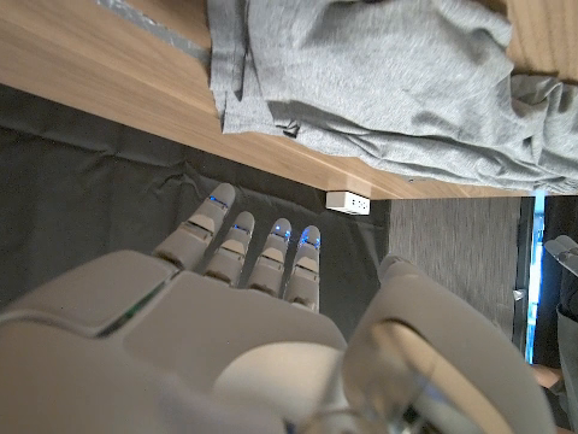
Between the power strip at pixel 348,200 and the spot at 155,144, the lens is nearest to the spot at 155,144.
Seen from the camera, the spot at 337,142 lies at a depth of 31.8 centimeters.
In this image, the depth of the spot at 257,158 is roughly 54.3 centimeters.
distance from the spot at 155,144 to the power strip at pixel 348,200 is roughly 52.4 centimeters
